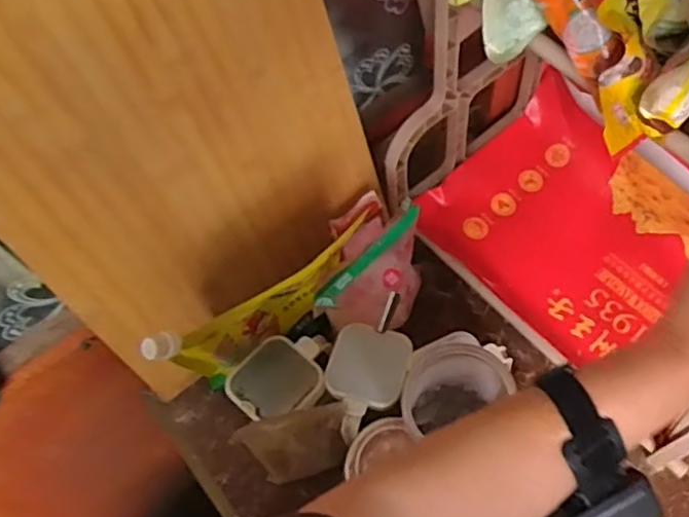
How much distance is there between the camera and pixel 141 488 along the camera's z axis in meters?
1.017

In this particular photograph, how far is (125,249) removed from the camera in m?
0.576

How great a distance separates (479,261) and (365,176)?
0.168 m

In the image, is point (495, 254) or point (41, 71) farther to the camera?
point (495, 254)

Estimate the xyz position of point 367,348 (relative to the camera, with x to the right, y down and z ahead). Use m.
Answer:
(0.025, 0.087, 0.620)

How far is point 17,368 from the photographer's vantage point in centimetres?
70.7

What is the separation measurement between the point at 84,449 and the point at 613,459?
74.5 cm

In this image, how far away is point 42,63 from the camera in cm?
45.8

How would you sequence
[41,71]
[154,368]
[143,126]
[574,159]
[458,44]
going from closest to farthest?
1. [41,71]
2. [143,126]
3. [458,44]
4. [154,368]
5. [574,159]

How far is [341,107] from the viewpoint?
0.631 m

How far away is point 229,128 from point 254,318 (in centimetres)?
19.1

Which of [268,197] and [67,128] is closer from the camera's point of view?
[67,128]

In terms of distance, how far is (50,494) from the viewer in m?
0.913

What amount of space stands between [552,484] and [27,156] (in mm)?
417

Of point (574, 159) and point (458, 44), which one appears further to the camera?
point (574, 159)

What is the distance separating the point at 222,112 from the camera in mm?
555

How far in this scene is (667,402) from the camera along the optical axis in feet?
1.159

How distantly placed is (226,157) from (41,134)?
0.149 metres

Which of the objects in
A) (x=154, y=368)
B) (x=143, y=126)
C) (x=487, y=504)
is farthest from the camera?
(x=154, y=368)

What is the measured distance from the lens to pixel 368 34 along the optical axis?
0.712 metres

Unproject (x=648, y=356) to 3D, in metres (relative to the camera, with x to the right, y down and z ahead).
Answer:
(0.180, 0.058, 0.359)

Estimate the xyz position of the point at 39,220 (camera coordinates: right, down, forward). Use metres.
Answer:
(-0.229, -0.030, 0.519)

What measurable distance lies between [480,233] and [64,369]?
0.498 meters
